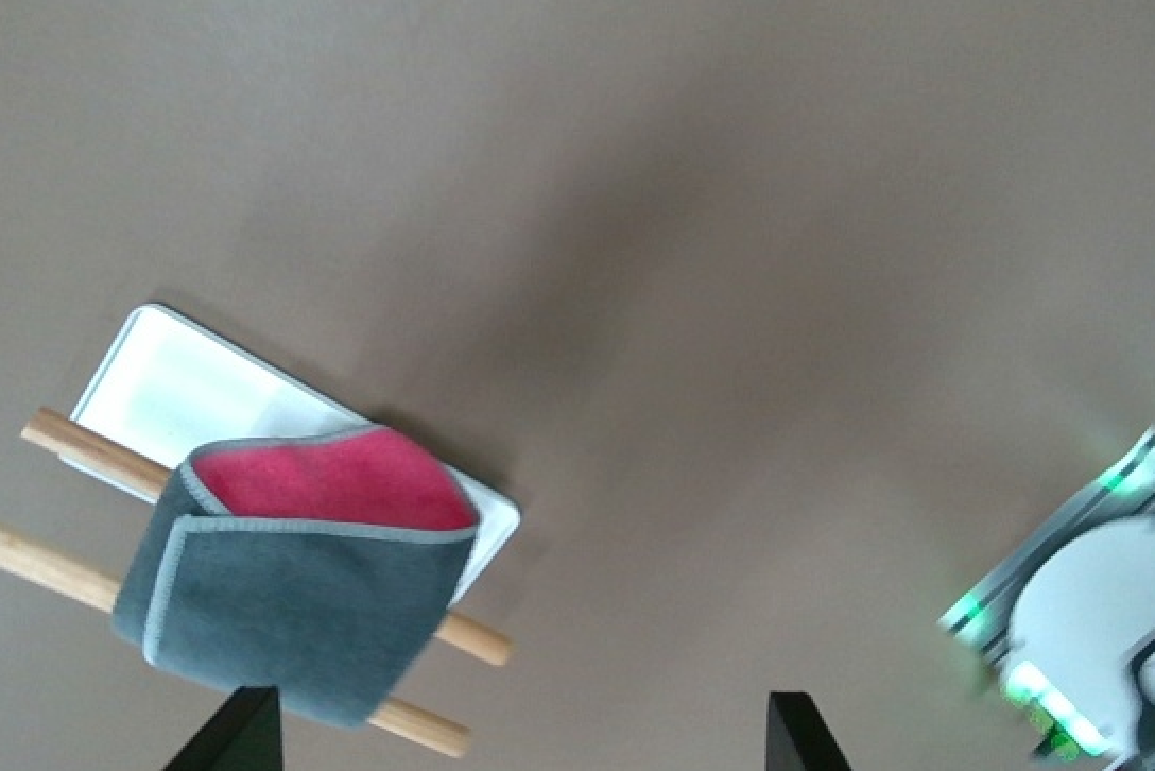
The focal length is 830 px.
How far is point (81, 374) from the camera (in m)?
0.437
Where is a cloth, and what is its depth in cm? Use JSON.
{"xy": [298, 566], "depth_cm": 36.5}
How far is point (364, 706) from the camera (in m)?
0.389
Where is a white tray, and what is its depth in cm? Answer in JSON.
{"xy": [175, 387], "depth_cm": 44.3}
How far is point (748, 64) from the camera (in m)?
0.420
